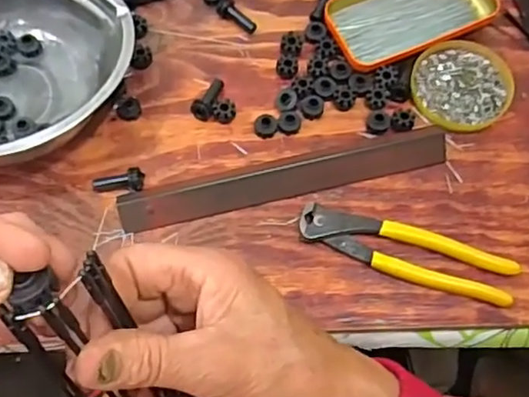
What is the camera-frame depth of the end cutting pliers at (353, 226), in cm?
46.2
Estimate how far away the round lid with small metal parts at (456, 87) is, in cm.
51.2
